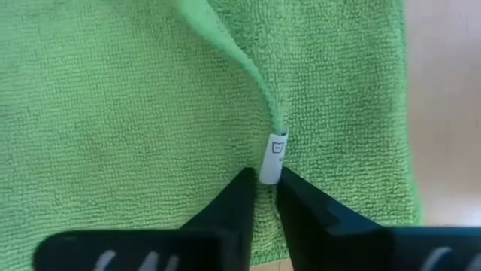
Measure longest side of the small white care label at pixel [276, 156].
It measures roughly 2.0 cm.
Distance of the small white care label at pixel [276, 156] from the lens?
The depth is 9.3 cm.
